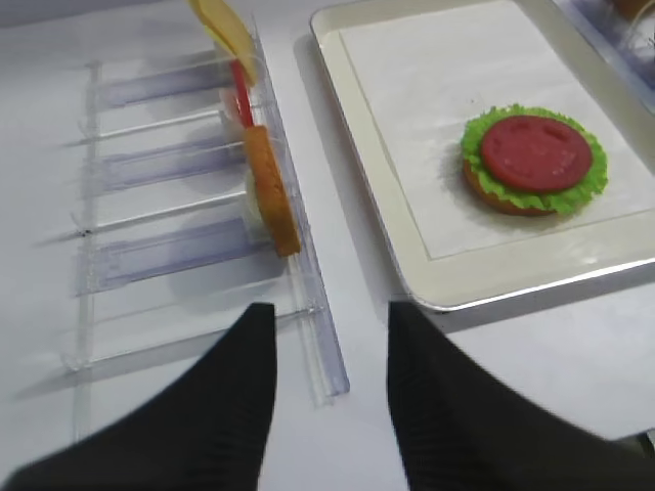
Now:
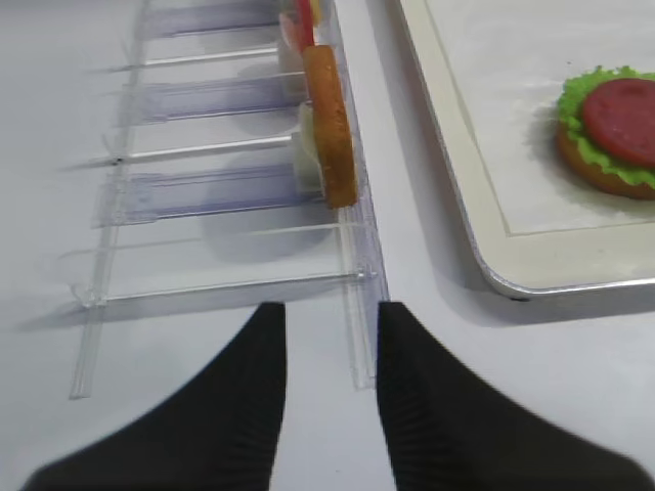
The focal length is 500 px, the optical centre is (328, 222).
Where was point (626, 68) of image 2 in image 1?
[516, 105]
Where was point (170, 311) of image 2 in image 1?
[149, 364]
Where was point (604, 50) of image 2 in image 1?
[499, 86]
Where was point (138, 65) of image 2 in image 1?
[94, 138]
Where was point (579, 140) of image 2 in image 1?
[479, 174]
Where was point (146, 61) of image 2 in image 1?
[101, 134]
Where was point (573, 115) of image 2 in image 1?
[474, 152]
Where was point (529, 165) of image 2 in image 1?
[443, 196]
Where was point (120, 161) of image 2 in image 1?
[88, 232]
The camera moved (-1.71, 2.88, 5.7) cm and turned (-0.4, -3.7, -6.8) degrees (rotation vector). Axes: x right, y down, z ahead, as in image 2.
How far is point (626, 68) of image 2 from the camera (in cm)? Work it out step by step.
Match in image 1: (516, 105)
Lens distortion: small
With the camera's turn undone = (516, 105) rotated by (0.4, 3.7, 6.8) degrees = (567, 124)
Disparity in x = 567 - 626 = -59 px
Pixels from centre = 567 - 328 = 239 px
Depth = (focal length * move right - pixels from centre * move ahead) / disparity = (500 * (-1.71) - 239 * 5.7) / (-59) = (-855 - 1362.3) / (-59) = -2217.3 / (-59) = 37.6 cm
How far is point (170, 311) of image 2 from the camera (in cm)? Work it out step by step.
Match in image 1: (149, 364)
Lens distortion: small
With the camera's turn undone = (149, 364) rotated by (0.4, 3.7, 6.8) degrees = (170, 337)
Disparity in y = 337 - 311 = 26 px
Pixels from centre = 337 - 222 = 115 px
Depth = (focal length * move down - pixels from centre * move ahead) / disparity = (500 * 2.88 - 115 * 5.7) / 26 = (1440 - 655.5) / 26 = 784.5 / 26 = 30.2 cm
